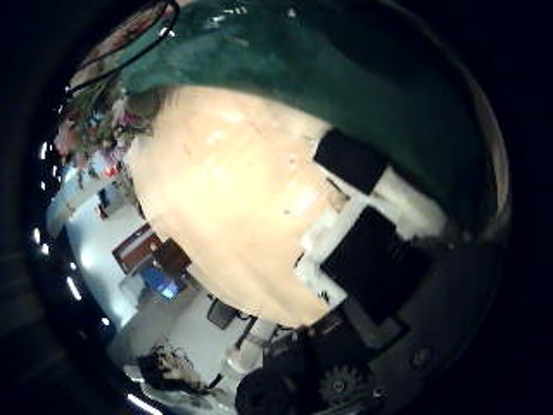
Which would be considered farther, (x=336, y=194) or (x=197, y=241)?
(x=197, y=241)

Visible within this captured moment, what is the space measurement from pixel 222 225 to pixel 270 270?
0.07 m

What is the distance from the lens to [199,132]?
0.267ft

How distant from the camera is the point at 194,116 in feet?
0.25

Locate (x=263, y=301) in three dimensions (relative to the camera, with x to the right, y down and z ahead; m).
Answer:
(-0.019, 0.197, 0.225)

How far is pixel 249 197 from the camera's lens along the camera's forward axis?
0.301ft

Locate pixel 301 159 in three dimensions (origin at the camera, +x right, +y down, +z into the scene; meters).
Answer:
(0.014, -0.022, 0.062)

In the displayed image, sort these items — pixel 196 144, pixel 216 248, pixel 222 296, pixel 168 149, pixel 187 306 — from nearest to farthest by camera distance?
pixel 196 144
pixel 168 149
pixel 216 248
pixel 222 296
pixel 187 306

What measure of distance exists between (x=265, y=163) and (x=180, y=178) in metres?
0.12

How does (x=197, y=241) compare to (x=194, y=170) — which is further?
(x=197, y=241)

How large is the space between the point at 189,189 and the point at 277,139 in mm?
117

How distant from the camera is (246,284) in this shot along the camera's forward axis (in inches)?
8.06

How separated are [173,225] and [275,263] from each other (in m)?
0.26

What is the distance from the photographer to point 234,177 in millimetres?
88

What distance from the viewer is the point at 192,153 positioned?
96 mm

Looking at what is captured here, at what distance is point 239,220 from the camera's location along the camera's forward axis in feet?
0.37

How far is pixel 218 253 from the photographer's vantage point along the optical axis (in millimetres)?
182

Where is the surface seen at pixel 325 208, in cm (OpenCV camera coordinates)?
(2.9, 0.2, 7.0)

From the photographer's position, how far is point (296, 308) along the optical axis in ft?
0.57

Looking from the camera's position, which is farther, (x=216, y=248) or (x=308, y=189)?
(x=216, y=248)

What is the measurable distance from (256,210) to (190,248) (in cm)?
26.1

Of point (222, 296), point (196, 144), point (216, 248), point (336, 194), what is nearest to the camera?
point (336, 194)

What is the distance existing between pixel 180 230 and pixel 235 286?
0.17 m
